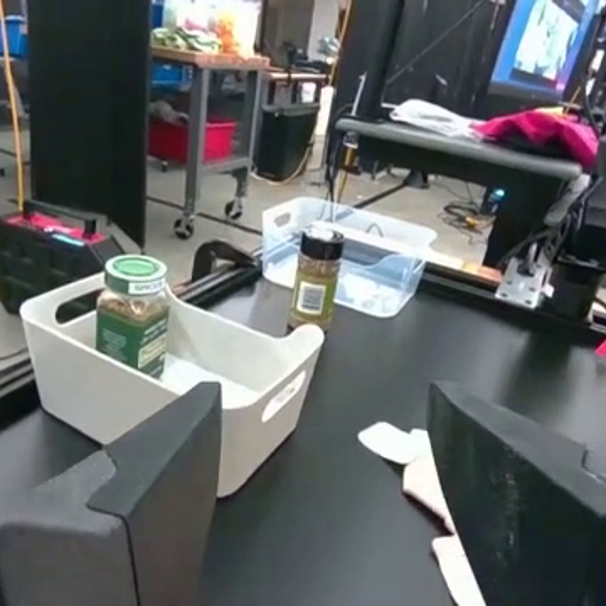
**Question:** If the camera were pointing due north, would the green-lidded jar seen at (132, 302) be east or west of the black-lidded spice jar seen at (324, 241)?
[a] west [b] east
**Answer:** [a] west

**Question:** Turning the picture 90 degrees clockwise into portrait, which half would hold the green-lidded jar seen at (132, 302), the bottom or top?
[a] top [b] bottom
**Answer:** [a] top

